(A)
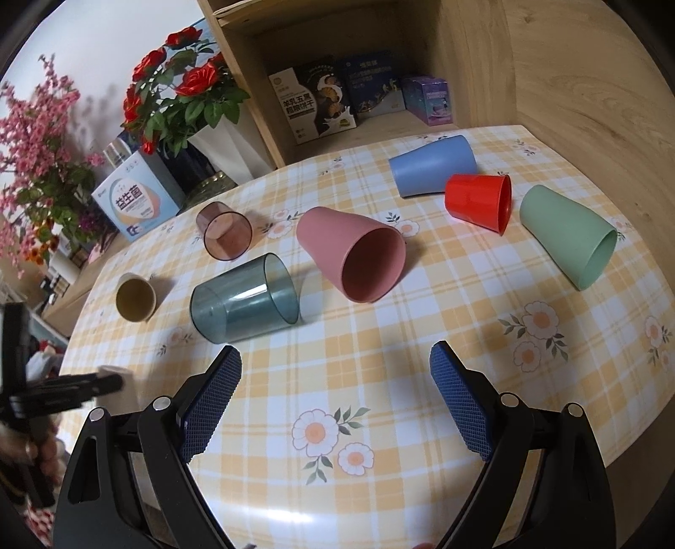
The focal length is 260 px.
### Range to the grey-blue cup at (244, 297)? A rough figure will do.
I'd say 21 cm.

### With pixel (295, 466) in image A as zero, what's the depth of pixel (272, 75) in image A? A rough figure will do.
by 33 cm

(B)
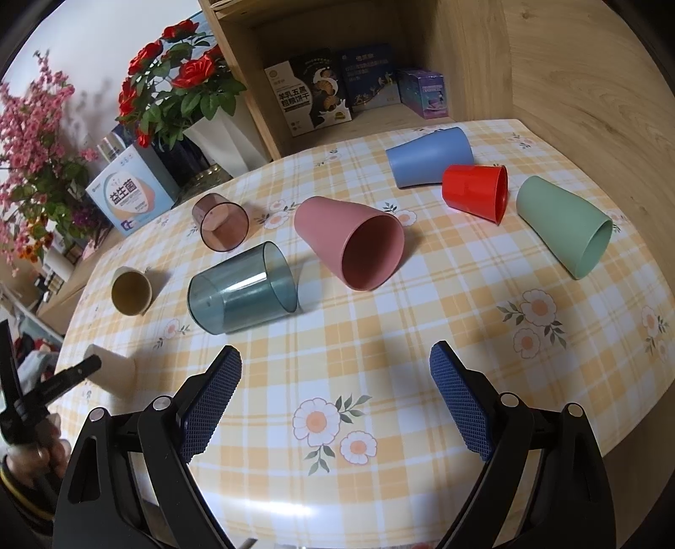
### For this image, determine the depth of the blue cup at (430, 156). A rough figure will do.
The blue cup at (430, 156) sits about 27 cm away.

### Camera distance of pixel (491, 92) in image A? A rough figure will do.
It's roughly 36 cm from the lens.

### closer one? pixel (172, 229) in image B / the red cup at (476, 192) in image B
It's the red cup at (476, 192) in image B.

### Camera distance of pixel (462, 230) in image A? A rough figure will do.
Roughly 26 cm.

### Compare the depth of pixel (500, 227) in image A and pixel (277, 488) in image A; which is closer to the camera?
Going with pixel (277, 488) in image A.

